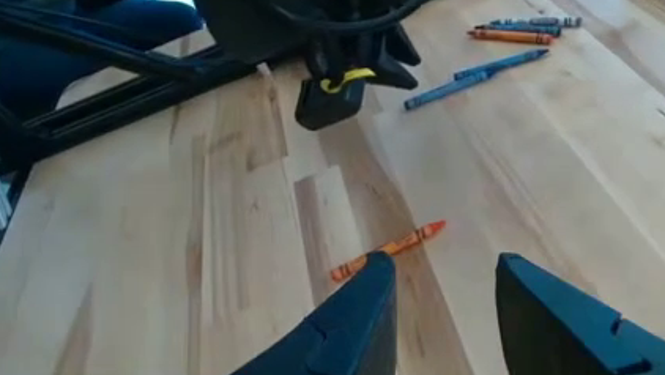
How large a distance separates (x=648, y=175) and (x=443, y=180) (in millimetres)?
150

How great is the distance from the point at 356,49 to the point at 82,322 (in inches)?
12.30

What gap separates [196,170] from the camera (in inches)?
21.13

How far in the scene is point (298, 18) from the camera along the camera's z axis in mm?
284

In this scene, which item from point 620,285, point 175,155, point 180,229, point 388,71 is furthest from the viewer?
point 175,155

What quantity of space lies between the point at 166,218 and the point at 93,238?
0.256ft

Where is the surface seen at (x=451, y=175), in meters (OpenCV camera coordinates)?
(0.096, -0.010, 0.402)

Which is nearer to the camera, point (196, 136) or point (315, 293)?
point (315, 293)

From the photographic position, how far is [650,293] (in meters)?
0.277

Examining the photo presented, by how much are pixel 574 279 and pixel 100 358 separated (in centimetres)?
35.0

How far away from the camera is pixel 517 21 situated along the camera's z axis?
0.511 meters

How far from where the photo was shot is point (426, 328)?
0.322 m

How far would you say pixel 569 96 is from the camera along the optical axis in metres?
0.410

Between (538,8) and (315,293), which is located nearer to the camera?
(315,293)

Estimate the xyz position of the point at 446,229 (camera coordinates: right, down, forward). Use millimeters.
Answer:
(84, 31, 368)

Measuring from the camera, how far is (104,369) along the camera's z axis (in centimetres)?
40.3

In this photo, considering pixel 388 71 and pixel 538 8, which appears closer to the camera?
pixel 388 71

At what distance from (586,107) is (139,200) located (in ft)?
1.408

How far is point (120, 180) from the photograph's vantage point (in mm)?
576

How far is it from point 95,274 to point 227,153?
0.162m

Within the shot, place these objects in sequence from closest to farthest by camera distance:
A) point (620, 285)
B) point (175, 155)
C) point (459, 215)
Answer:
point (620, 285), point (459, 215), point (175, 155)

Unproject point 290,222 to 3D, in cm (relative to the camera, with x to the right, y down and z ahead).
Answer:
(-3.3, 2.9, 43.5)

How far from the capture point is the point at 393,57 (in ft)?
1.442
